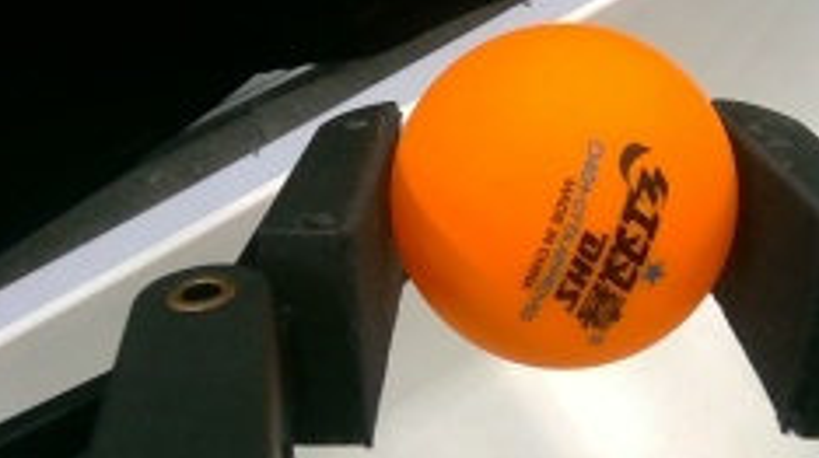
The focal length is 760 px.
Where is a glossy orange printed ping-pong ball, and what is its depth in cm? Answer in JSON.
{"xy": [565, 176], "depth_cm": 8.2}
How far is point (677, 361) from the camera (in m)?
0.21
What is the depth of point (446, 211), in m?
0.09
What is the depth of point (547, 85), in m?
0.09
